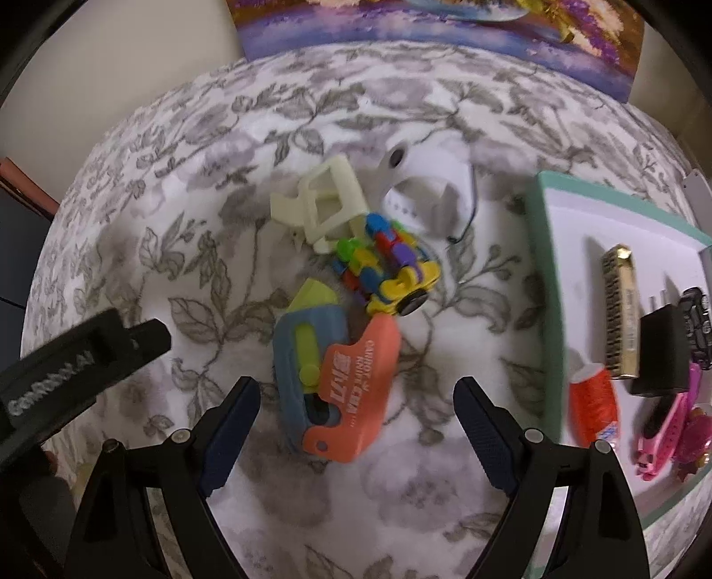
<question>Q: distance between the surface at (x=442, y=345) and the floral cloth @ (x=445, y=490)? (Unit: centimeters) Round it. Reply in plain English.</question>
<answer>approx 8 centimetres</answer>
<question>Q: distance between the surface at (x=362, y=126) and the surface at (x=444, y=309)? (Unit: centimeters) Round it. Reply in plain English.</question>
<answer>approx 15 centimetres</answer>
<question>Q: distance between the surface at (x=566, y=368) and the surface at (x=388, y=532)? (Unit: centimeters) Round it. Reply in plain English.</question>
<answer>approx 12 centimetres</answer>
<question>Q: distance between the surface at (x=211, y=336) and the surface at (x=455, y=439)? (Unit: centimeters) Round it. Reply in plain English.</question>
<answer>approx 15 centimetres</answer>
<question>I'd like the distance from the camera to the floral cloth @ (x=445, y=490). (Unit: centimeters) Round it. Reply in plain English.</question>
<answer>Roughly 11 centimetres.</answer>
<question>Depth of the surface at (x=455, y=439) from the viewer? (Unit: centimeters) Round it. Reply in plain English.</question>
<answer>Somewhere near 12 centimetres.</answer>
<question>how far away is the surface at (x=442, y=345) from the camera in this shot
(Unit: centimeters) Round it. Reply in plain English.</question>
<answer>The camera is 13 centimetres from the surface at (x=442, y=345).</answer>
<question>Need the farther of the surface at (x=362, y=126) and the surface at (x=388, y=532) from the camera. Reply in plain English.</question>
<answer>The farther one is the surface at (x=362, y=126).</answer>
